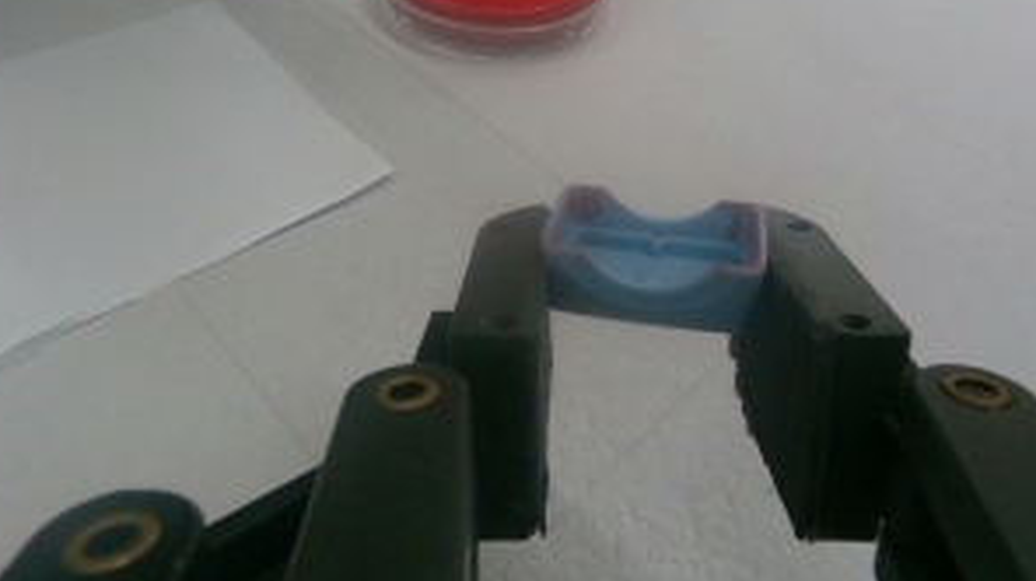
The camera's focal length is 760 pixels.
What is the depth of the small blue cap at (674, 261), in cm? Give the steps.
Actual size: about 2.3 cm
Edges: (545, 247), (765, 271)
Apparent size = sqrt((765 - 545)^2 + (271 - 247)^2) = 221 px
Depth = focal length * actual size / apparent size = 760 * 2.3 / 221 = 7.9 cm
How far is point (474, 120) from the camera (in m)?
0.219
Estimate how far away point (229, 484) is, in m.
0.140
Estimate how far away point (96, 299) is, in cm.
16.5
